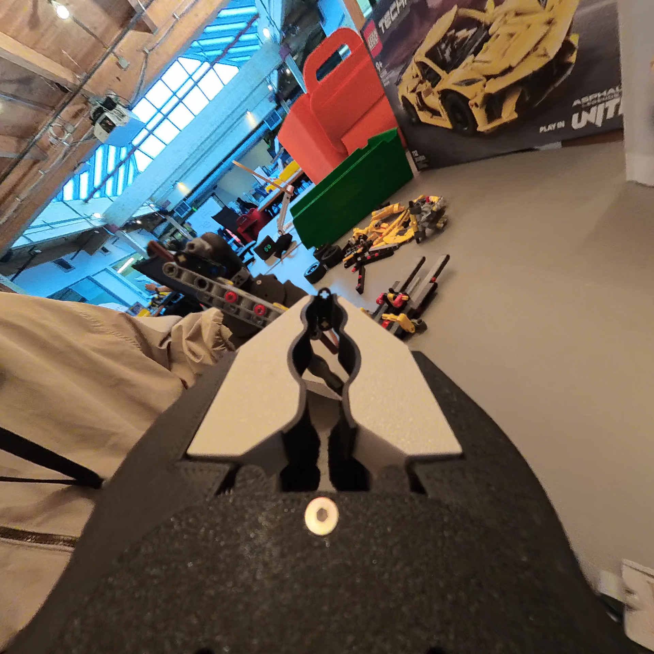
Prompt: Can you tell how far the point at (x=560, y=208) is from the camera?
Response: roughly 0.26 meters

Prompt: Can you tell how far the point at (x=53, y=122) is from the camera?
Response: roughly 3.46 meters

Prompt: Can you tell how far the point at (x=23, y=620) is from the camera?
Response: roughly 0.22 meters

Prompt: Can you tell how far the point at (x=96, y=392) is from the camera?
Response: roughly 0.35 meters

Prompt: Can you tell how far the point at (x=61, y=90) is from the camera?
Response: roughly 3.63 meters

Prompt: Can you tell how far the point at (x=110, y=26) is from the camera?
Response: roughly 3.43 meters

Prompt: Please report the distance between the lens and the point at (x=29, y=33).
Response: roughly 2.88 meters

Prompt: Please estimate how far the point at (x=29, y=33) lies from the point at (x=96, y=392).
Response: roughly 4.94 meters

